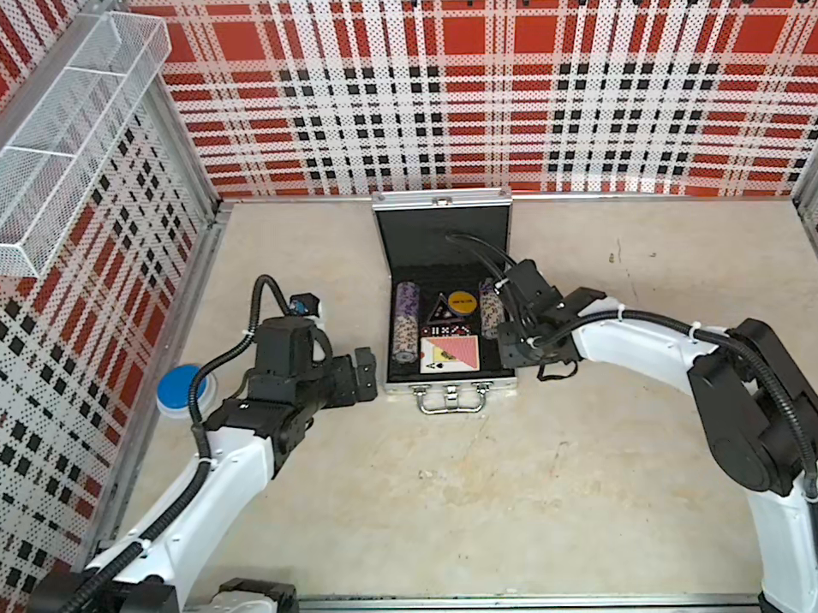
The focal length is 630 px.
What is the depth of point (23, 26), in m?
0.778
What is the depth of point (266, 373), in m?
0.665
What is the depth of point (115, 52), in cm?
91.0
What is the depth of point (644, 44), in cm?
102.9
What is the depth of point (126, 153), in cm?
100.4
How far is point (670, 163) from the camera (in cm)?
123.5
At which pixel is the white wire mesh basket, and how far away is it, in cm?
(15, 221), 69.3 cm
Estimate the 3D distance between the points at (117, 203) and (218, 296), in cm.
23.0
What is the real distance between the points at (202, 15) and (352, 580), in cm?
84.7
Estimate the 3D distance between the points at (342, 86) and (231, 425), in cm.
66.7
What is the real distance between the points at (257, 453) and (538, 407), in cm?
49.7
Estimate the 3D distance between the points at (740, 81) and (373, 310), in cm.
73.9
